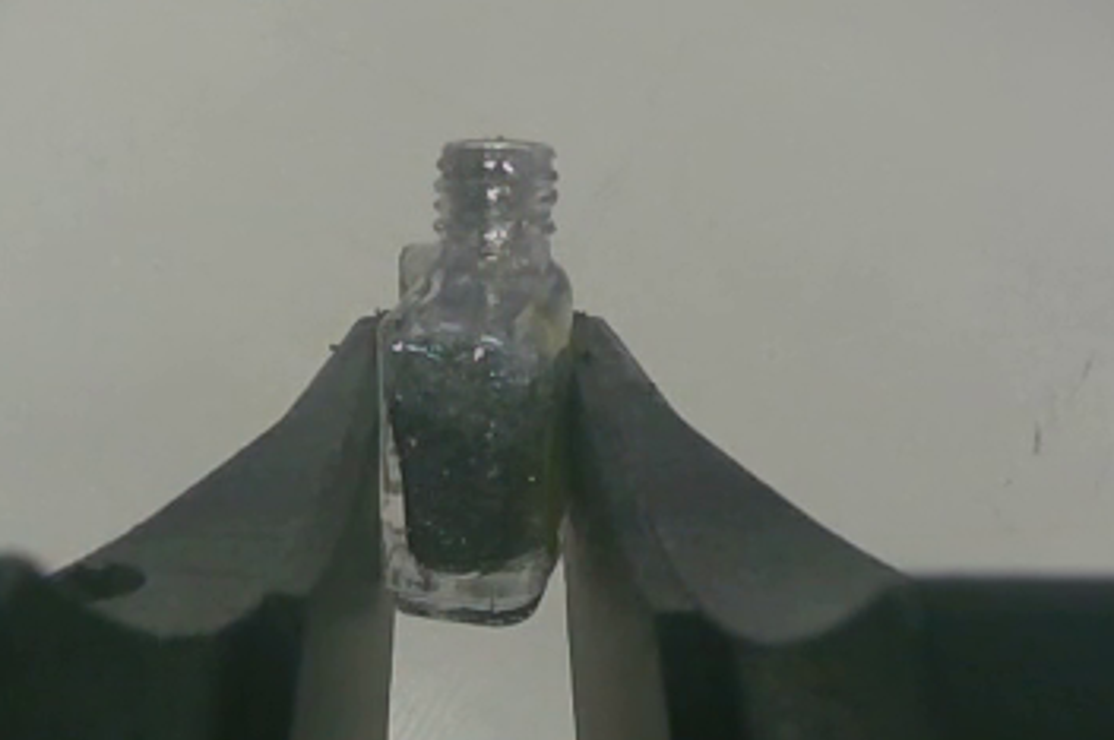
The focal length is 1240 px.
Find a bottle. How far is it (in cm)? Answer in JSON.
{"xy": [473, 339], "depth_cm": 11.8}
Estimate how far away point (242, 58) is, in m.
0.625
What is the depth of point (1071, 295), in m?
0.559
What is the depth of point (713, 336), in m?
0.554
